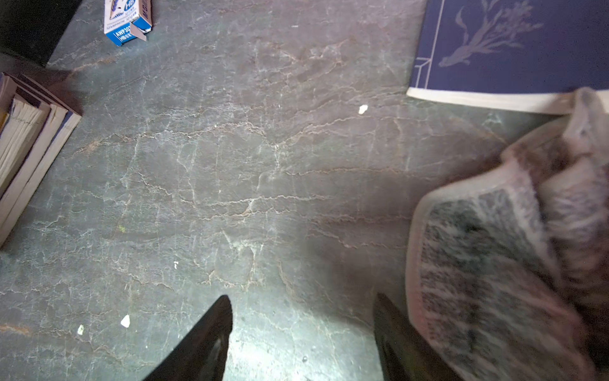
How far must the fingertips go to be at the dark blue book at [508, 54] (mm)? No need to be exact. 177 mm
